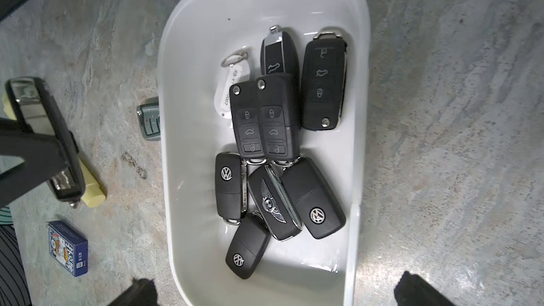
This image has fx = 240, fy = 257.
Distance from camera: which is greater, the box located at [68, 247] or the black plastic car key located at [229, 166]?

The box.

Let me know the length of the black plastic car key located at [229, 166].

6.9 cm.

